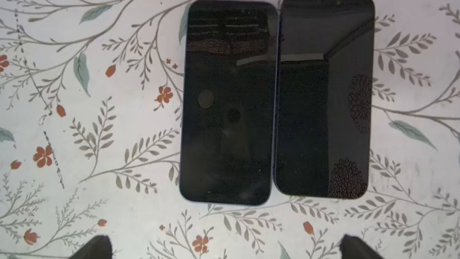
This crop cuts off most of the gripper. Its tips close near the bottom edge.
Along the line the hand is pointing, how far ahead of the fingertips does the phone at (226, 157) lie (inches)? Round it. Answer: Close to 4 inches.
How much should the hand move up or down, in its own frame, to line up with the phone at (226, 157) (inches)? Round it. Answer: Go 1 inch down.
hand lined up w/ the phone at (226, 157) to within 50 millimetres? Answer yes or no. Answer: yes
